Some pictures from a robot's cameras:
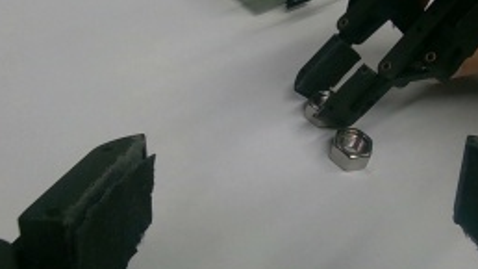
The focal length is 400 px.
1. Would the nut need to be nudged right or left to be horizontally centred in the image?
Left.
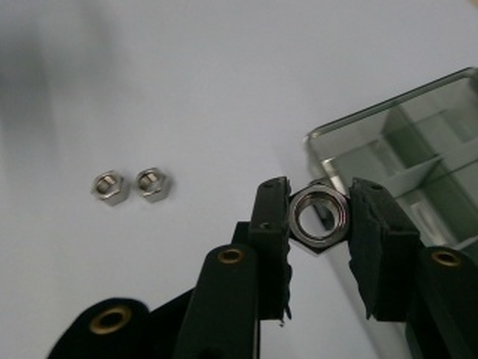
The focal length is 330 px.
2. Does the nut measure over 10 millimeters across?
Yes.
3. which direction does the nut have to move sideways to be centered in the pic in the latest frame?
Right.
